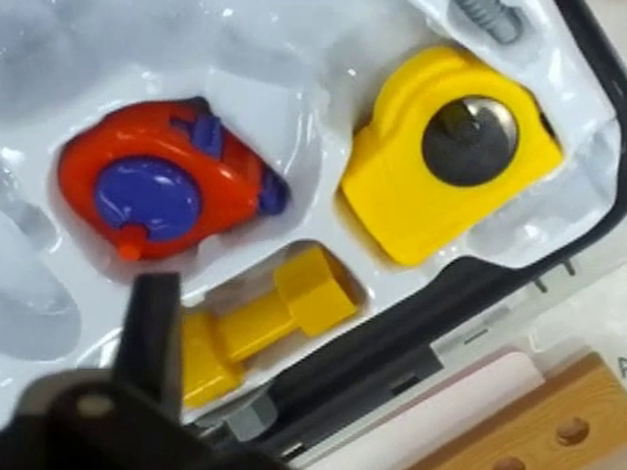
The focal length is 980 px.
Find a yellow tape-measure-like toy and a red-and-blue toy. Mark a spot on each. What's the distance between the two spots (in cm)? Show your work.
Yellow tape-measure-like toy: at (416, 200), depth ≈ 29.7 cm
Red-and-blue toy: at (204, 204), depth ≈ 30.9 cm
Offset across the image ≈ 6.5 cm
Depth offset = 30.9 − 29.7 = 1.2 cm
Total distance = √(offset across the image² + depth offset²) = √(6.5² + 1.2²) = 6.6 cm
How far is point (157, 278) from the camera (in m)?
0.151
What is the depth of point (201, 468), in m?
0.097
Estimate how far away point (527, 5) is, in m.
0.281
